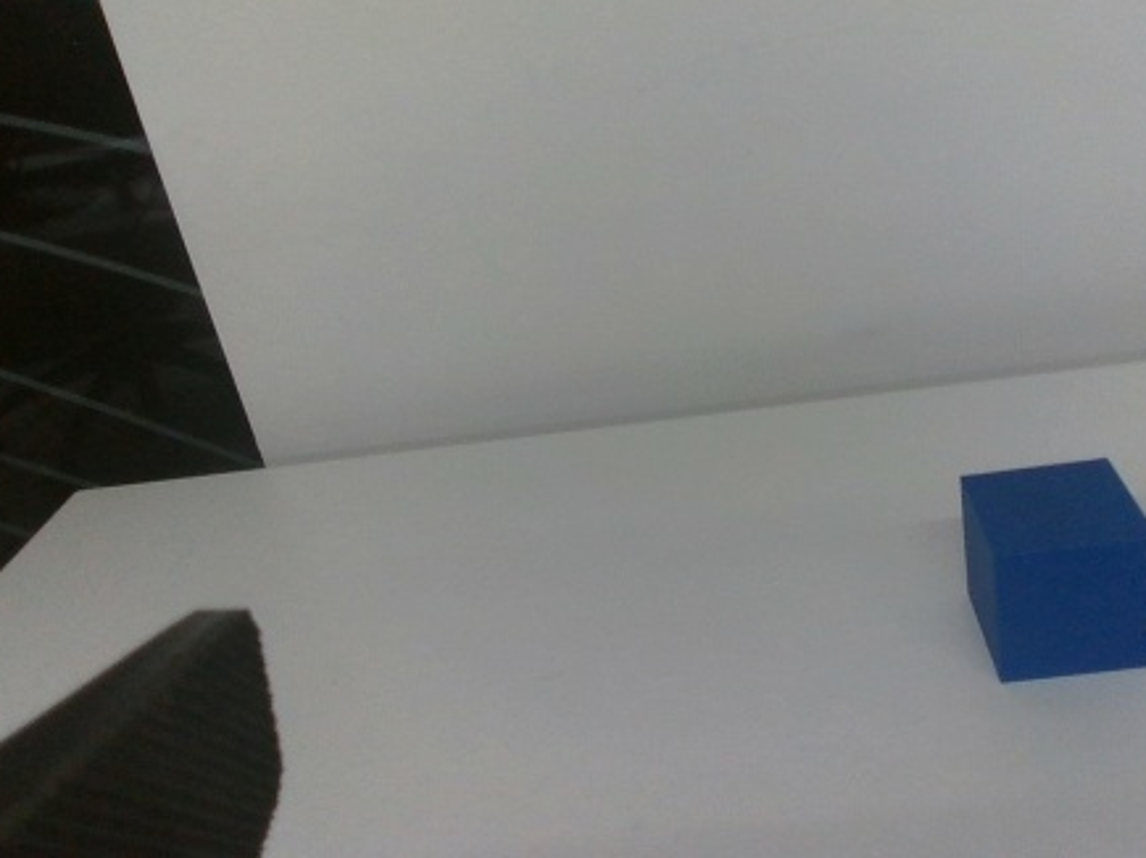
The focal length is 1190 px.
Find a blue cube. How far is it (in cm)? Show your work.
Pixel: (1060, 567)
Edge pixels: (1051, 467), (1076, 673)
Span in pixels = √((1076 − 1051)² + (673 − 467)²) = 208 px
Physical span ≈ 6.7 cm
Depth = focal length × physical span ÷ span in pixels = 1190 × 6.7 ÷ 208 = 38.3 cm
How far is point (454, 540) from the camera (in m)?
0.523
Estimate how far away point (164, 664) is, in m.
0.103
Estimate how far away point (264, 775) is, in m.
0.117
